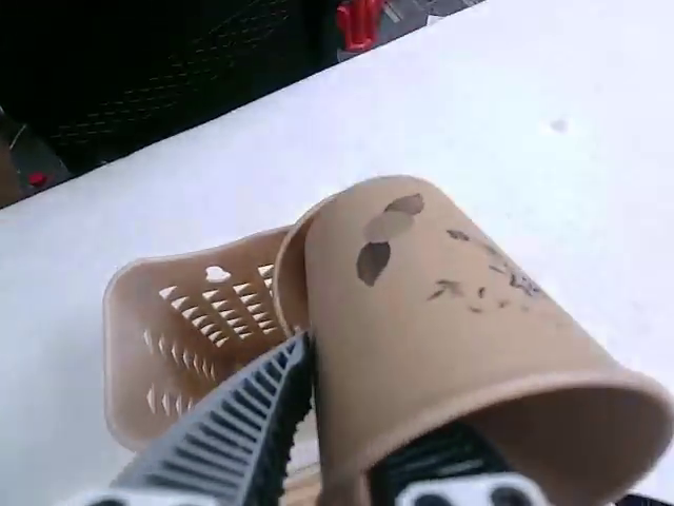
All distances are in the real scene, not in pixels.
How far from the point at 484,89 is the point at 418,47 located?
2.92 inches

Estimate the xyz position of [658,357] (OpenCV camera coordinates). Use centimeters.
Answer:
(22.0, 7.1, 32.5)

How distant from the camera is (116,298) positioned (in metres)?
0.21

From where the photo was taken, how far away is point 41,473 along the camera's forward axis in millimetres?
315

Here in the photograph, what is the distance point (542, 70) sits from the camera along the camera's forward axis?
0.42 meters

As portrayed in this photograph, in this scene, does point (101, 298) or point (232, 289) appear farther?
point (101, 298)

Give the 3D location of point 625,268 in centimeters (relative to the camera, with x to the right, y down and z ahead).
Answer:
(21.2, 1.1, 35.1)

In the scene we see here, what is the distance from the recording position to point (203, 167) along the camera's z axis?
0.40 metres

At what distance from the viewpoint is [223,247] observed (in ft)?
0.71

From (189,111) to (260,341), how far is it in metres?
0.43

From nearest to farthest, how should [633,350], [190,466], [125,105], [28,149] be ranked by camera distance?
1. [190,466]
2. [633,350]
3. [125,105]
4. [28,149]

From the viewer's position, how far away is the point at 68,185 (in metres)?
0.40

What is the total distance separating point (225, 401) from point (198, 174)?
0.33 m

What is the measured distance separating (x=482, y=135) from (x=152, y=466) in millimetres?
380

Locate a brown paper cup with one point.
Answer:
(453, 317)

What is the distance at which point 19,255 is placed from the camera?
37.8cm

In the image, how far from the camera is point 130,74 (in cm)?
54.6

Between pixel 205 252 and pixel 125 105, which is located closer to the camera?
pixel 205 252
